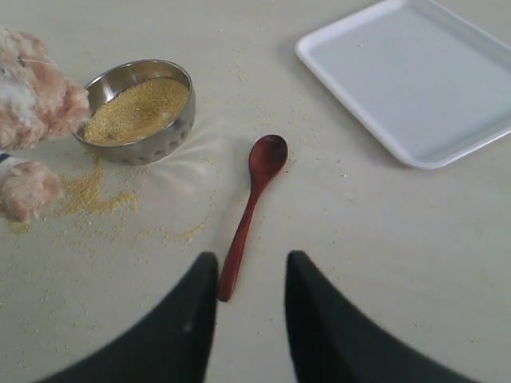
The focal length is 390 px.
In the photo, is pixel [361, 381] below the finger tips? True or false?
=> True.
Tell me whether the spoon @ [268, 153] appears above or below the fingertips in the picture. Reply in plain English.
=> The spoon @ [268, 153] appears above the fingertips in the picture.
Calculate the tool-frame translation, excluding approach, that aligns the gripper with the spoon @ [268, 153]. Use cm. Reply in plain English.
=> To center the spoon @ [268, 153] on the tool axis, the gripper moves 2.0 cm right and 5.2 cm down.
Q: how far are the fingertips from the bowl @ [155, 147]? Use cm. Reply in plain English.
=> The bowl lies roughly 30.0 cm from the fingertips.
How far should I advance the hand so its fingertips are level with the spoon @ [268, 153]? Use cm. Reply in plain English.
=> The approach-axis offset between the TCP and the spoon is 29.5 cm.
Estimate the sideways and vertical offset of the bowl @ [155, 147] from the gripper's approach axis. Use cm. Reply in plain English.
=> To center the bowl @ [155, 147] on the tool axis, the gripper moves 9.6 cm left and 4.1 cm down.
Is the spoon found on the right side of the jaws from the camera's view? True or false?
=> True
